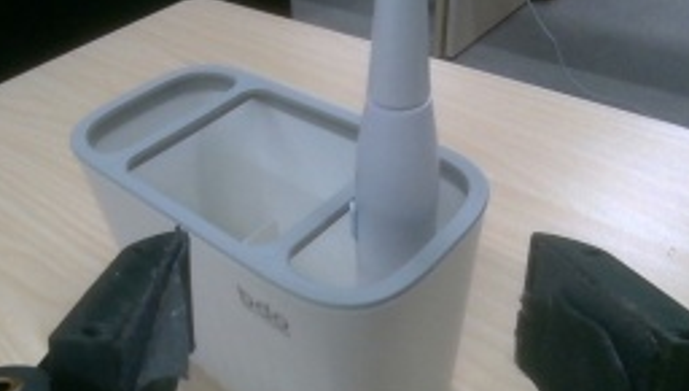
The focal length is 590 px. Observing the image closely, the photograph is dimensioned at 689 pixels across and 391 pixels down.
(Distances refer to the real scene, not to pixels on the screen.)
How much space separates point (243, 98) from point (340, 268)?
0.297ft

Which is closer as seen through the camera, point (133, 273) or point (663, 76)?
point (133, 273)

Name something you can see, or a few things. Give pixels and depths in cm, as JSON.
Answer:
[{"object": "holder", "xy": [273, 244], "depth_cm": 16.4}, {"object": "handle", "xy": [396, 111], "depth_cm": 14.6}]

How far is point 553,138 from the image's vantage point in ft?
1.299

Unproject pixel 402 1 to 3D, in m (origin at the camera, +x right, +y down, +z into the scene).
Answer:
(0.012, -0.042, 0.132)

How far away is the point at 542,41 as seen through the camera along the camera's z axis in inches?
77.59

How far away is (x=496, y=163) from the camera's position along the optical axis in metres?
0.377

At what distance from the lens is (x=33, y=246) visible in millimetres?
328

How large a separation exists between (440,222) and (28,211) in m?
0.281

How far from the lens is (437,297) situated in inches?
6.70

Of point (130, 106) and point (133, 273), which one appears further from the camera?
point (130, 106)

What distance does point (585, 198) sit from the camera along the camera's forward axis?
349 millimetres

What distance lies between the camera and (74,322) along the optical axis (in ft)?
0.218

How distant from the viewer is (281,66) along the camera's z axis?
0.489m

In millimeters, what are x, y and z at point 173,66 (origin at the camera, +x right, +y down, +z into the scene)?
(-146, -110, 497)

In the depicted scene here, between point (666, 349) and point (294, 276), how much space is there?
100 millimetres

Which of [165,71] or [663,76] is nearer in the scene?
[165,71]

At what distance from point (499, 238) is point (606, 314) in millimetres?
252
